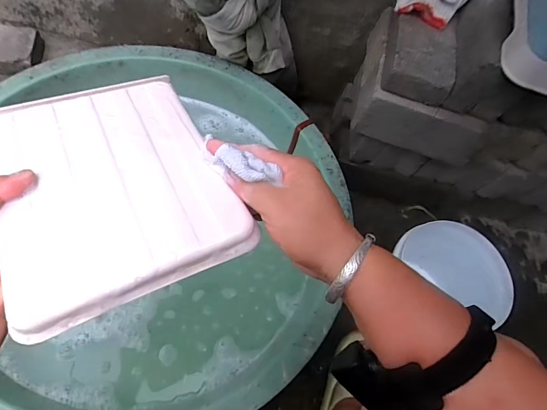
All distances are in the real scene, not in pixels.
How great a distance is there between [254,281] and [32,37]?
817 millimetres

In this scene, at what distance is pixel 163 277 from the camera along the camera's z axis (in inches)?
10.86

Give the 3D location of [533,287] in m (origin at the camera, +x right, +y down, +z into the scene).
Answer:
(0.592, 0.189, 0.875)

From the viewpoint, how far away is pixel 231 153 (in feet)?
0.996

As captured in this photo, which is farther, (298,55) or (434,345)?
(298,55)

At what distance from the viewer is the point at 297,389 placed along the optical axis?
2.384 feet

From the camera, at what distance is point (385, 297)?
275mm

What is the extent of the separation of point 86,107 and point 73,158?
0.069 meters

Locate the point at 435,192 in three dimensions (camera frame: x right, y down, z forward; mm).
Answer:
(384, -30, 913)

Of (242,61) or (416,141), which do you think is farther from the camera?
(242,61)

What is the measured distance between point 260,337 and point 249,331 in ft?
0.073

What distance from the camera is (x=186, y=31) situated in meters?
0.908

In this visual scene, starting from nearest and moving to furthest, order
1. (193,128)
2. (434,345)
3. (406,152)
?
(434,345)
(193,128)
(406,152)

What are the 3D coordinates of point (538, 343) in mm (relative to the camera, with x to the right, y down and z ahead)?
(575, 301, 832)

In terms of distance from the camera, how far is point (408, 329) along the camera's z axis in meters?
0.267

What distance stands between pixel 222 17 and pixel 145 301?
0.503m

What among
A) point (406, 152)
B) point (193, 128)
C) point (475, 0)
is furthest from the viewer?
point (406, 152)

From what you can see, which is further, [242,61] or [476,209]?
[476,209]

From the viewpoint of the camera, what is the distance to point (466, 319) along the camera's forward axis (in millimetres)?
273

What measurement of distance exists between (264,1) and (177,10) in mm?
299

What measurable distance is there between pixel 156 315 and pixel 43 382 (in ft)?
0.612

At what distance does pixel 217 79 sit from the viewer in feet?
2.797

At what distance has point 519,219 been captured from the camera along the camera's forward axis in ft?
3.004
